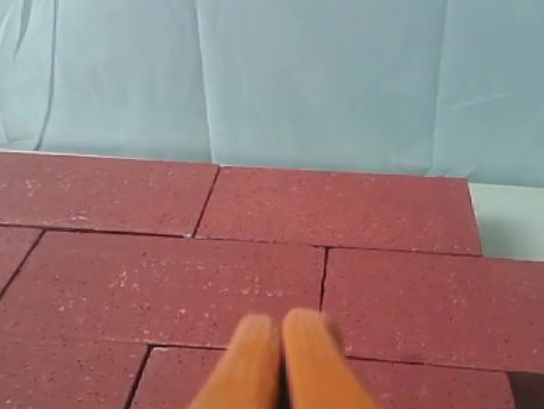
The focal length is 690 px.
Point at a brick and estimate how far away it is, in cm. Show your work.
Pixel: (257, 204)
Edges: (210, 201), (473, 217)
Apparent size = sqrt((473 - 210)^2 + (217 - 201)^2) = 263 px
True size ≈ 23.3 cm
Depth = focal length * true size / apparent size = 690 * 23.3 / 263 = 61.1 cm
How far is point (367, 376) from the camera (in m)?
0.449
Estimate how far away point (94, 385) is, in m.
0.443
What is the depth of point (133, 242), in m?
0.570
